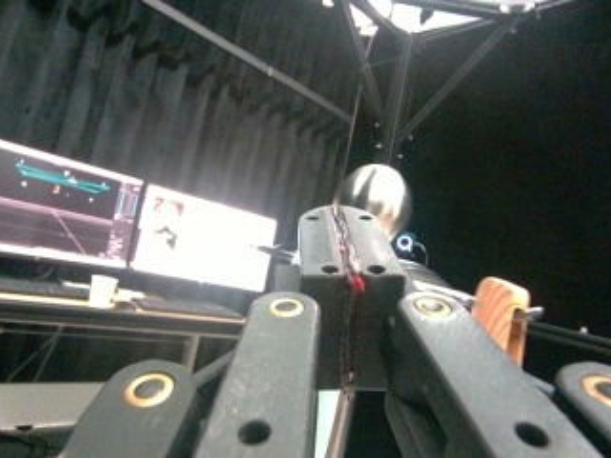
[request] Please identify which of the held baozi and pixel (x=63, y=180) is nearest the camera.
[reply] Not in frame.
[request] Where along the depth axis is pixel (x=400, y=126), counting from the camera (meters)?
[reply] 1.66
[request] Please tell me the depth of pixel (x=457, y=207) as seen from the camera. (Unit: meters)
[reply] 1.47
